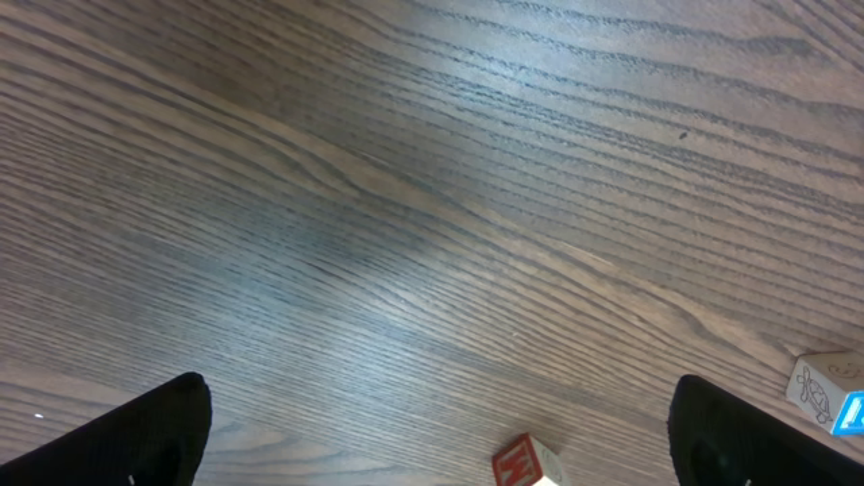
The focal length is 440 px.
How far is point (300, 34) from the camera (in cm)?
16.3
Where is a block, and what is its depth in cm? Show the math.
Location: (527, 465)
Endpoints: (493, 459), (558, 459)
Size in the image = 558 − 493 = 65 px
Physical size ≈ 3.8 cm
Distance from the camera = focal length × physical size ÷ size in the image = 440 × 3.8 ÷ 65 = 25.7 cm
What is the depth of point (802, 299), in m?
0.233
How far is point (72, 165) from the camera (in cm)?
17.4
